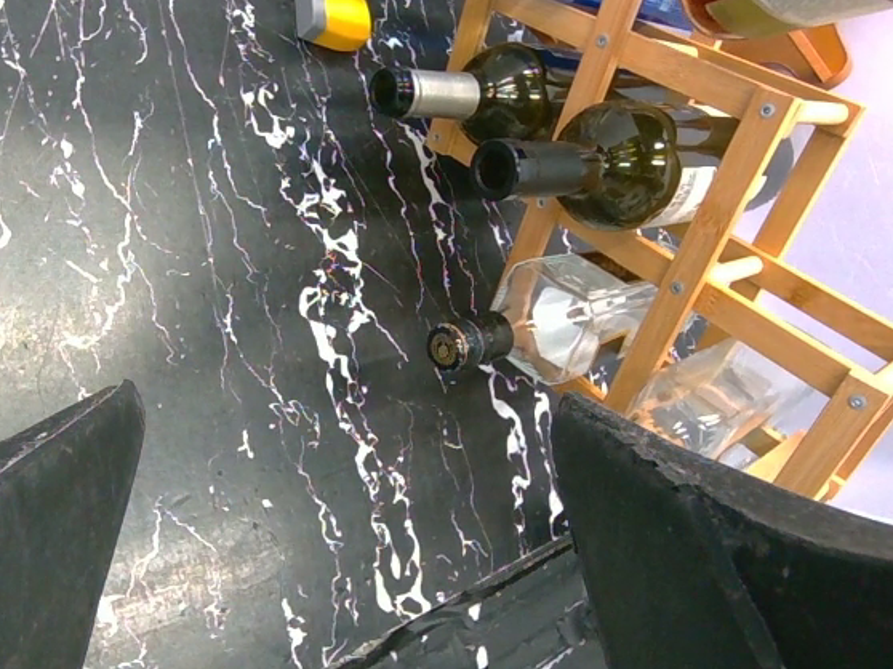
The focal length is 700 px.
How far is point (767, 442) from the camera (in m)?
0.46
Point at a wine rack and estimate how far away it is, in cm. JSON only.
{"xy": [711, 279], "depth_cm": 39.2}
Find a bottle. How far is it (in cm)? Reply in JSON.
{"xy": [565, 306], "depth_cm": 42.6}
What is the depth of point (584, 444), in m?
0.12
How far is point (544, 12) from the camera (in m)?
0.44
